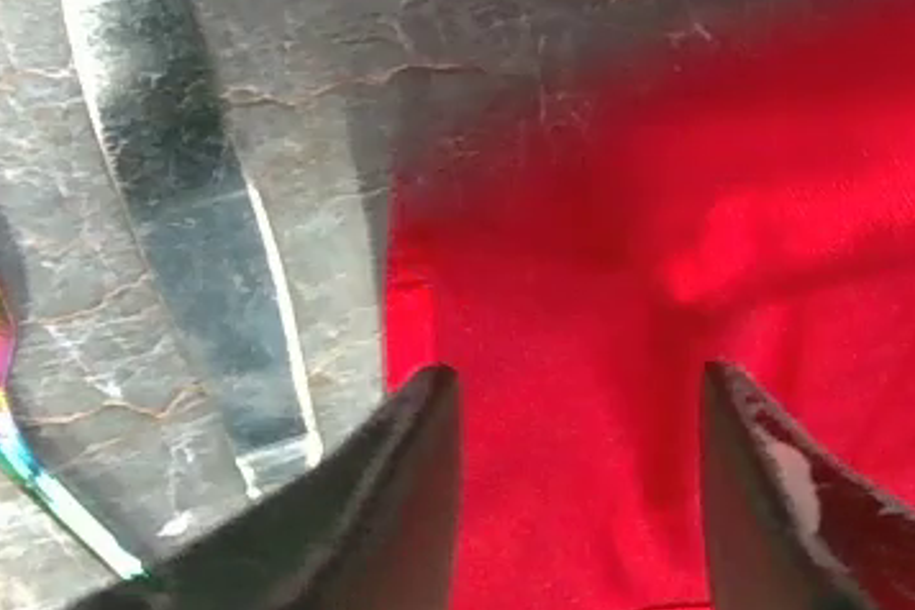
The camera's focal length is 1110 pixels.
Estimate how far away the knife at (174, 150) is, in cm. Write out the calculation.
Physical size ≈ 1.9 cm
Edges: (111, 172), (225, 133)
Size in the image = √((225 - 111)² + (172 - 133)²) = 120 px
Distance from the camera = focal length · physical size / size in the image = 1110 · 1.9 / 120 = 17.6 cm
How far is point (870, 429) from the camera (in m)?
0.258
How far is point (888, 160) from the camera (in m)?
0.224
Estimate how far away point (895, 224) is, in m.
0.233
